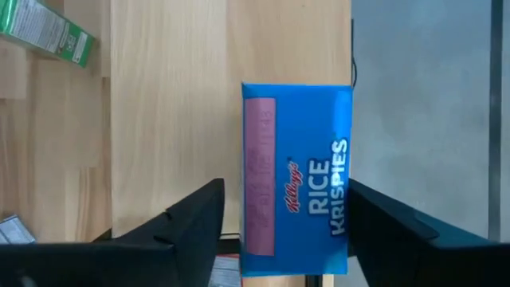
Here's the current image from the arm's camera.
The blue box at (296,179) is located 0.026 metres from the end effector's fingertips.
